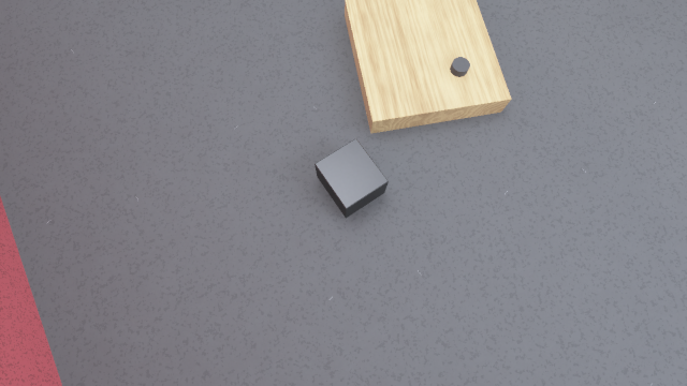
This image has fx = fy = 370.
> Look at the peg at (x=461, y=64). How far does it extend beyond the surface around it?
Around 1.1 cm
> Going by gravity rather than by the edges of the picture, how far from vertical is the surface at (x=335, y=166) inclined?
Around 90°
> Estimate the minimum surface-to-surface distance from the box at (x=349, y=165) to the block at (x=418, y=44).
Around 3.5 cm
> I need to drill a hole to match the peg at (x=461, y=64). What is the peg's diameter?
Around 2.3 cm
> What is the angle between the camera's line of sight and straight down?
Around 17°
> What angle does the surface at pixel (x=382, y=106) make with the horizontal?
Around 0°
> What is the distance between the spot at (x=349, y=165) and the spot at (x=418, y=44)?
Around 20.0 cm
